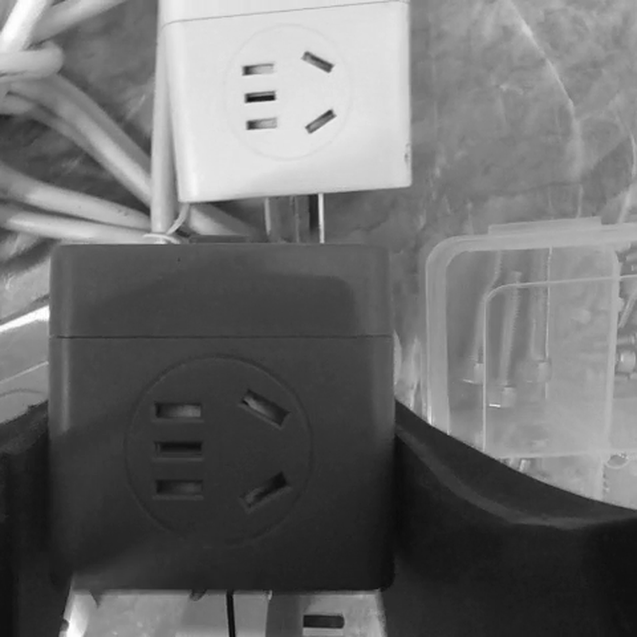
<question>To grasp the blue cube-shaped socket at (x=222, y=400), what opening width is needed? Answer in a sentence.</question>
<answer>Width-wise, the blue cube-shaped socket at (x=222, y=400) comes in at 0.059 metres.</answer>
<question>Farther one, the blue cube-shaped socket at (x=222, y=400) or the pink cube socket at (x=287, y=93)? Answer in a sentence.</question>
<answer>Comparing the blue cube-shaped socket at (x=222, y=400) with the pink cube socket at (x=287, y=93), the object at greater depth is the pink cube socket.</answer>
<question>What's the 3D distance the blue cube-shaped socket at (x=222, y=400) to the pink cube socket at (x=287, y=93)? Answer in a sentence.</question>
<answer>Between the blue cube-shaped socket at (x=222, y=400) and the pink cube socket at (x=287, y=93), the distance is 0.081 metres.</answer>
